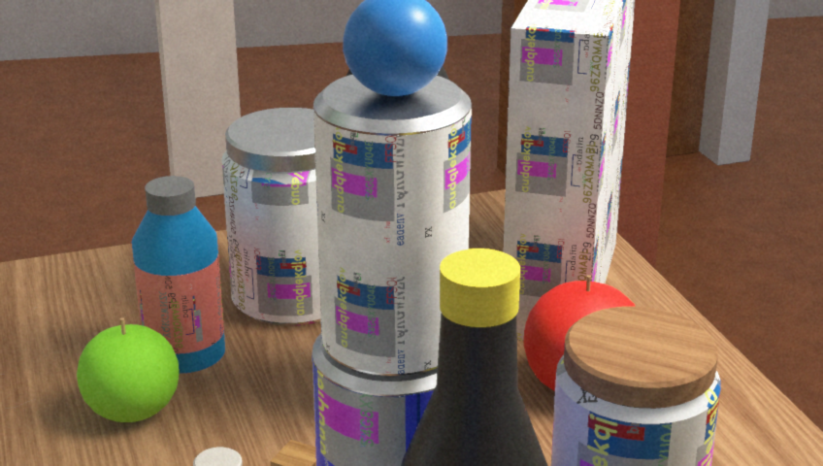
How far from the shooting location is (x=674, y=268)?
2876 millimetres

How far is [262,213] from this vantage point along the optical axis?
86.6 centimetres

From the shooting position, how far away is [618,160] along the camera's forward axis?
37.48 inches

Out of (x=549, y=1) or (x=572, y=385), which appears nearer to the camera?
(x=572, y=385)

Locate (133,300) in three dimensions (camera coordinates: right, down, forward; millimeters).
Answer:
(-195, 47, 940)

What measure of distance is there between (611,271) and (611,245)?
0.76 inches

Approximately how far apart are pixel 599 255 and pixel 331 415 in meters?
0.334

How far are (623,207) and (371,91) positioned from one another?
5.346 feet

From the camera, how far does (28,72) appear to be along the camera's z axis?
12.976 ft

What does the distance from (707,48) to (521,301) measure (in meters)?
2.553

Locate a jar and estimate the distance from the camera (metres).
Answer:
[273, 216], 0.865 metres

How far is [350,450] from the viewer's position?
604 millimetres

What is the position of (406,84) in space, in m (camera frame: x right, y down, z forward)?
(-0.002, -0.060, 0.539)

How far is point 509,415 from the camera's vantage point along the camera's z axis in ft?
1.688

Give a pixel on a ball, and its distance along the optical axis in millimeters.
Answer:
[394, 45], 529 millimeters

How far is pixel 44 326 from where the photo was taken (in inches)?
35.76

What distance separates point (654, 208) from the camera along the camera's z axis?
2.171m

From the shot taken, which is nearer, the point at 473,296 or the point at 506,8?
the point at 473,296

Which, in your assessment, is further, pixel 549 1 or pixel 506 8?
pixel 506 8
